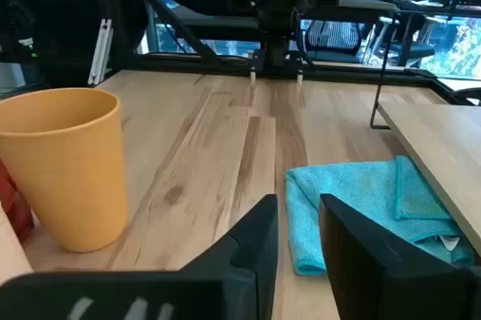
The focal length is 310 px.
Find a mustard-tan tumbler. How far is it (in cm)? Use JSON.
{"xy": [76, 178], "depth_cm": 21.4}
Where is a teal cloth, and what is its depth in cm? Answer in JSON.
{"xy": [360, 183], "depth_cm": 34.9}
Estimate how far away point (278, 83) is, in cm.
69.3
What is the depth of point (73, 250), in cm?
25.9
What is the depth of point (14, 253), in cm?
18.6
